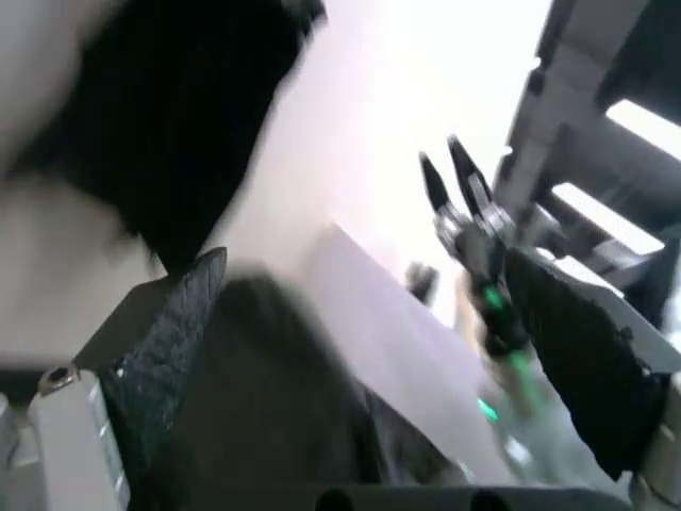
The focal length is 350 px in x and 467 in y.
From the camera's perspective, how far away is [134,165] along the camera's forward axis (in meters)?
0.335

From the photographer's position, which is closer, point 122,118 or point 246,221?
point 122,118

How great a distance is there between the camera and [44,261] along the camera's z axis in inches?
14.47

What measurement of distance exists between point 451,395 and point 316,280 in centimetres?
37.1

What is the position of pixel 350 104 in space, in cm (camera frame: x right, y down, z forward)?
(2.9, -24.6, 73.2)

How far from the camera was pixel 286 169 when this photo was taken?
2.140ft

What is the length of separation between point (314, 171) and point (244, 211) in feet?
0.625

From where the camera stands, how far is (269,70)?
36.9 cm

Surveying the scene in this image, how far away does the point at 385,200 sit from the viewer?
3.877 ft

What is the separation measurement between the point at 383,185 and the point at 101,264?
830 millimetres

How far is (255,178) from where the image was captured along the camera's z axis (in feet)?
1.946

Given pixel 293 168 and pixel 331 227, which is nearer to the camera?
pixel 293 168

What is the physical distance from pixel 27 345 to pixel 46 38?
0.263 m

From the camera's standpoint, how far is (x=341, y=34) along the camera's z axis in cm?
60.2

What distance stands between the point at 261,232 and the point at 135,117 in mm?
365

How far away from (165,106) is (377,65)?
53.7 cm

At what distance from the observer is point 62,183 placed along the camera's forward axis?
0.347 metres

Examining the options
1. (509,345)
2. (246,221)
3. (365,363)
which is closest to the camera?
(509,345)

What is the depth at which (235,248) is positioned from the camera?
0.632 m

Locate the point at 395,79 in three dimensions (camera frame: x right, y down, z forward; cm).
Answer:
(14.3, -33.1, 84.3)

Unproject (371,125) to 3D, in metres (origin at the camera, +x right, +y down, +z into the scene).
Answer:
(0.086, -0.249, 0.854)

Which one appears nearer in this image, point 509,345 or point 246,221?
point 509,345

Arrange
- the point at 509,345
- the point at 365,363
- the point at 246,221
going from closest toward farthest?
1. the point at 509,345
2. the point at 246,221
3. the point at 365,363
